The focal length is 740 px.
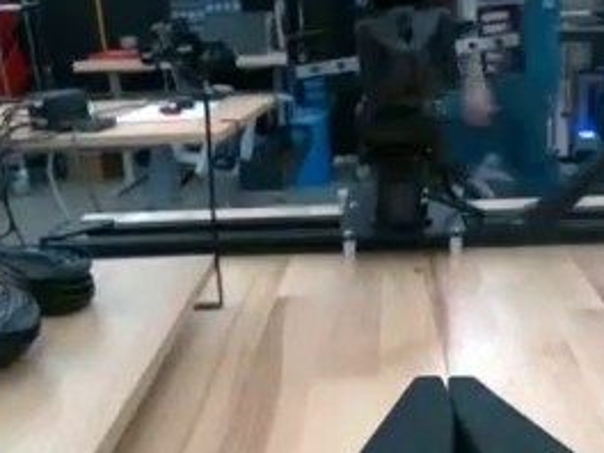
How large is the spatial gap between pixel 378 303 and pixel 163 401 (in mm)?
211

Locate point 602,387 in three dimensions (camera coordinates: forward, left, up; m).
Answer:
(0.466, -0.200, -0.107)

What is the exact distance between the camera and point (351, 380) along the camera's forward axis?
50.6 centimetres

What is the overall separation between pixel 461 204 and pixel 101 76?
3.567 meters

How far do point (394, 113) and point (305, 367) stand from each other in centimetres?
29.5

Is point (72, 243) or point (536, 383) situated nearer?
point (536, 383)

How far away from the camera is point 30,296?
1.644 feet

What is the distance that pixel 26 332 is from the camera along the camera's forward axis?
0.461 metres

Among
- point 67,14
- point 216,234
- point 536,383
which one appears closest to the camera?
point 536,383

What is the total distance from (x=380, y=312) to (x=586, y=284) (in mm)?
188

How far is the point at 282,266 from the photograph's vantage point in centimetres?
74.3

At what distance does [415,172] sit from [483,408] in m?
0.669

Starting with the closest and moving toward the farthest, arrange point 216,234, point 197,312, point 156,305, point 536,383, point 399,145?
point 536,383, point 156,305, point 197,312, point 399,145, point 216,234

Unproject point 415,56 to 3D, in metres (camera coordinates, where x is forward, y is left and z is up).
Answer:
(0.561, -0.087, 0.127)

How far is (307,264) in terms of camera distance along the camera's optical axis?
744 millimetres

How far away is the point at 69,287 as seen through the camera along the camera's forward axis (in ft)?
1.791

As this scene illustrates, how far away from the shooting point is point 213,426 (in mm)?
467

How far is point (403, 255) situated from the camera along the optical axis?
0.745 meters

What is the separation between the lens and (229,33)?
3268 millimetres

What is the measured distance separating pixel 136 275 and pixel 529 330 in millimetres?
317

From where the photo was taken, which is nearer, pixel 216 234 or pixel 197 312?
pixel 197 312

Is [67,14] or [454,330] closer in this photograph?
[454,330]

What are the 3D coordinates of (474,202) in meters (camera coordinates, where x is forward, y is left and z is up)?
(0.814, -0.194, 0.026)
